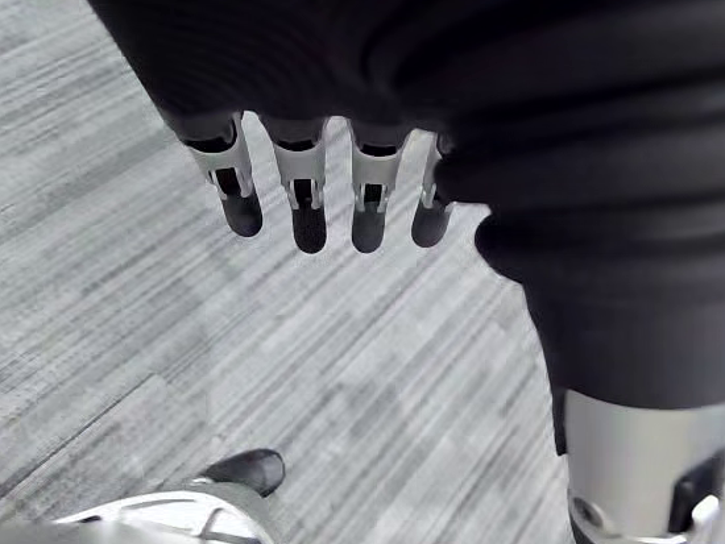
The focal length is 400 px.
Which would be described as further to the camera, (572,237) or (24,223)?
(24,223)

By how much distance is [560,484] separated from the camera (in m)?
0.630

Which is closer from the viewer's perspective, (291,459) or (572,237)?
(572,237)

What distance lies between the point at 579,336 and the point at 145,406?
0.579m

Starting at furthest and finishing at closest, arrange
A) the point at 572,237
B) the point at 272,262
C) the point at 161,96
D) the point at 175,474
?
the point at 272,262
the point at 175,474
the point at 161,96
the point at 572,237

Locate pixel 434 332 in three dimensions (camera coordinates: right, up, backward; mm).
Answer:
(122, -106, -669)

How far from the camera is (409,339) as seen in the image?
2.138ft

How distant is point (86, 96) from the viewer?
2.143ft

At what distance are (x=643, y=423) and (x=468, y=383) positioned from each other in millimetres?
582

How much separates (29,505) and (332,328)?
0.416 metres

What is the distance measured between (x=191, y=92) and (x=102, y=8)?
0.018 meters

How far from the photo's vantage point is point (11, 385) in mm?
495

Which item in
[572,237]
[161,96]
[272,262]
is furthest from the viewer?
[272,262]

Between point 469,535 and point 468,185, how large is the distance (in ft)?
2.172

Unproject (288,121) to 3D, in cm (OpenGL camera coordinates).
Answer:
(-1.7, 3.5, -9.7)

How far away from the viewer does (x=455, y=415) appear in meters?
0.625

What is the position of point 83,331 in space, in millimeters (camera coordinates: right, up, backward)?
(-364, -79, -536)

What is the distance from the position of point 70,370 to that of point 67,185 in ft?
0.870

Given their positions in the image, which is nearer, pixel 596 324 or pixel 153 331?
pixel 596 324

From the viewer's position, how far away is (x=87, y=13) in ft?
2.314

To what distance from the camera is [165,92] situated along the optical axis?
86 mm

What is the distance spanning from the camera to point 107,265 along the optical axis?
1.881 feet

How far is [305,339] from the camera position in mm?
605
